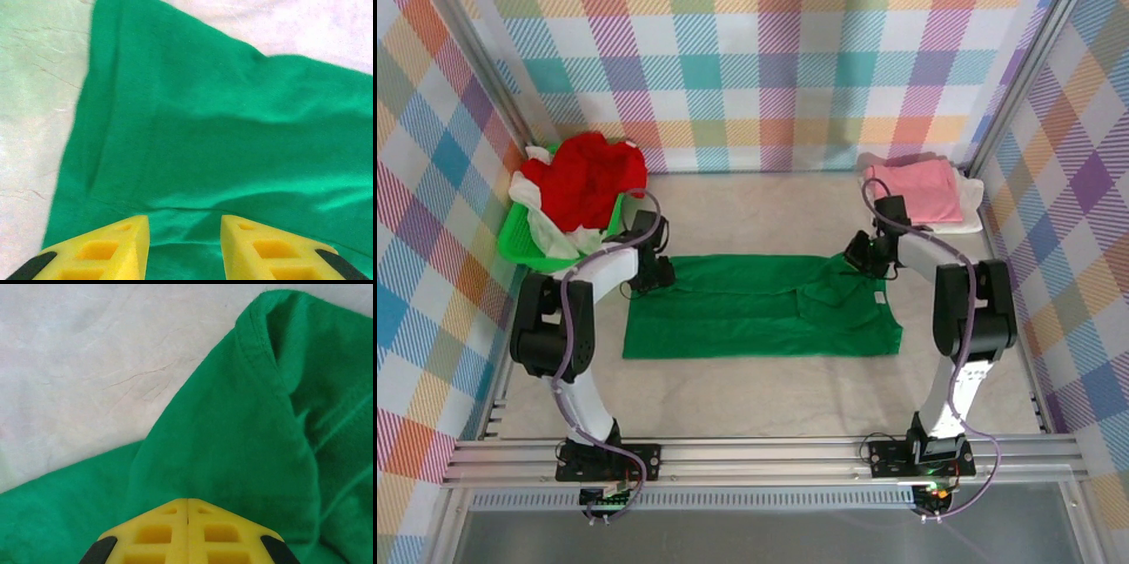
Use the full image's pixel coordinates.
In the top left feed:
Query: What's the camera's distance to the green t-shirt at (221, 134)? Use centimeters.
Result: 11cm
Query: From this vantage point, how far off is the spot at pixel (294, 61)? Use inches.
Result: 4in
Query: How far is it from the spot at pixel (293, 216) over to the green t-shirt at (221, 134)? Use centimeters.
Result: 6cm
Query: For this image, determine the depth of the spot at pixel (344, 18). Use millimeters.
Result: 114mm
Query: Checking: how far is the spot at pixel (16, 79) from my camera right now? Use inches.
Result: 4in
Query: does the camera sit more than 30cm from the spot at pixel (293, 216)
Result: no
